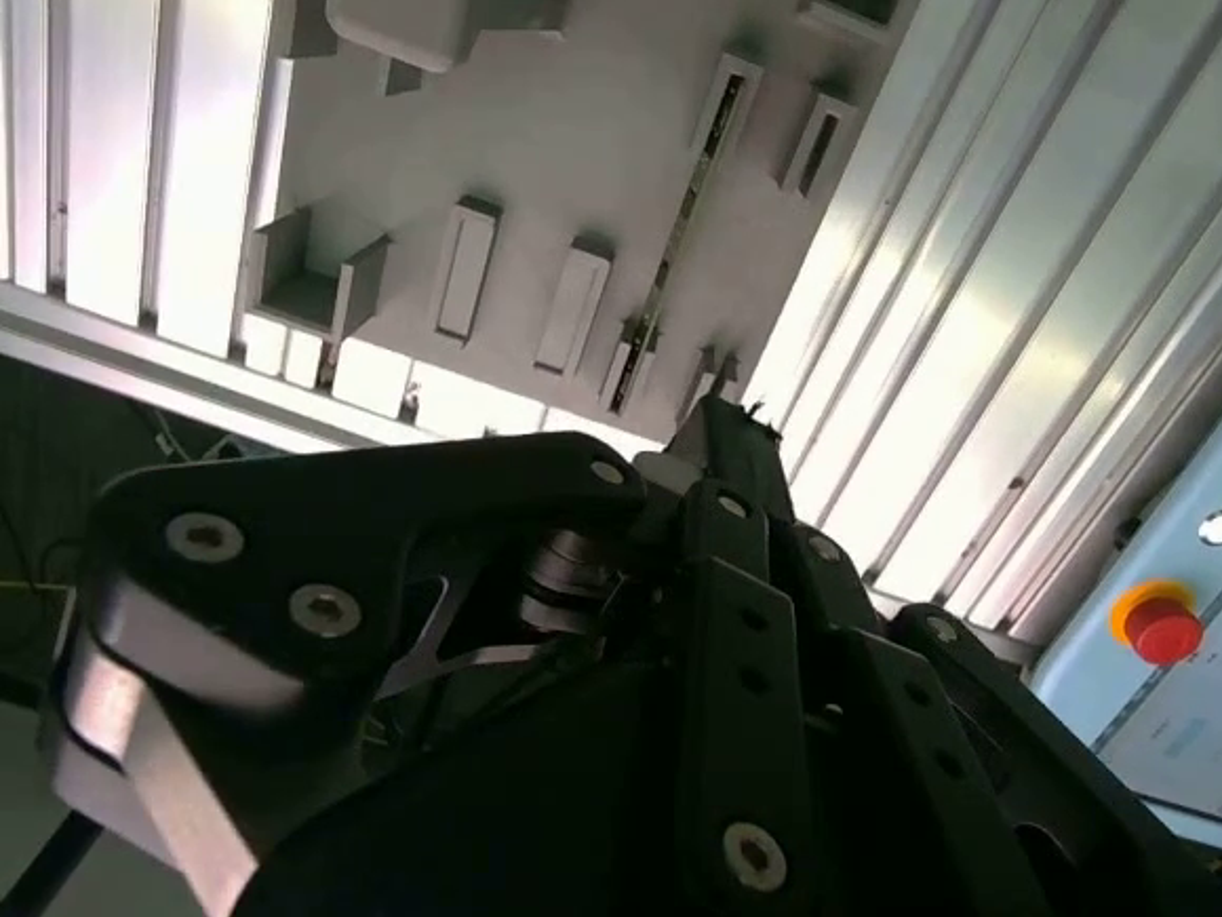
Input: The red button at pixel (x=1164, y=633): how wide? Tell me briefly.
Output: About 1.2 inches across.
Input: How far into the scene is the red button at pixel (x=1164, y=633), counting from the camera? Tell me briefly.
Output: 14.1 inches from the camera.
